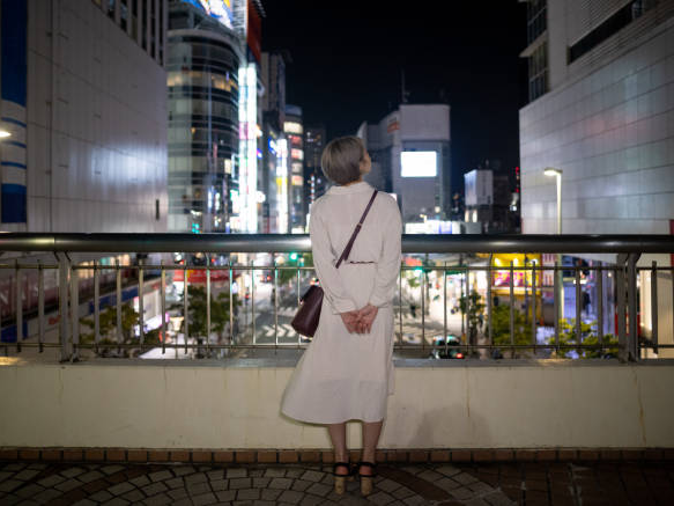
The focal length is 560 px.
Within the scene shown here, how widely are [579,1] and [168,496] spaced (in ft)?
129

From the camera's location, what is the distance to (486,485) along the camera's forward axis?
364 cm

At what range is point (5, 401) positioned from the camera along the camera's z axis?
14.0 feet

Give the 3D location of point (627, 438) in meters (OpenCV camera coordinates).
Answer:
(2.11, 1.35, 4.08)

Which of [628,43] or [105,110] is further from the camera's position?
[105,110]

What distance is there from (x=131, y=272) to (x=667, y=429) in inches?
1485

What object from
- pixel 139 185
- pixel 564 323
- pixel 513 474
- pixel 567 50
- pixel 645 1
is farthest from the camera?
pixel 139 185

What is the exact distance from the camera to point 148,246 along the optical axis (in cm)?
431

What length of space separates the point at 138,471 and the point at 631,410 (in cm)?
358

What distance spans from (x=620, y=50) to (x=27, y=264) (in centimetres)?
3155

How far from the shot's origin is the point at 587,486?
11.8 ft

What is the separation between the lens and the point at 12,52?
25.9 m

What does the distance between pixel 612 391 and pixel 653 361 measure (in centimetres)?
48

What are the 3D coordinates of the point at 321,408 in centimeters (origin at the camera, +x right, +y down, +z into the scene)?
(-9, 97, 353)

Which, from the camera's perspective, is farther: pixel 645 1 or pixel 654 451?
pixel 645 1

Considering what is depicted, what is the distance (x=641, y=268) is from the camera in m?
4.48

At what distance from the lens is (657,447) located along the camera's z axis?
4.07 m

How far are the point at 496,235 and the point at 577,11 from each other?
3735cm

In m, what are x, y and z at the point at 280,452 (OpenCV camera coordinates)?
(-0.41, 1.44, 4.09)

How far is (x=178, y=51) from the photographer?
69226 mm

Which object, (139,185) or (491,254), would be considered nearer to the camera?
(491,254)

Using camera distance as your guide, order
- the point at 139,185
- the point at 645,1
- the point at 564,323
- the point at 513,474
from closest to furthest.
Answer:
1. the point at 513,474
2. the point at 564,323
3. the point at 645,1
4. the point at 139,185

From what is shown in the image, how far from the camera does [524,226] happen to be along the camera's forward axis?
151 feet
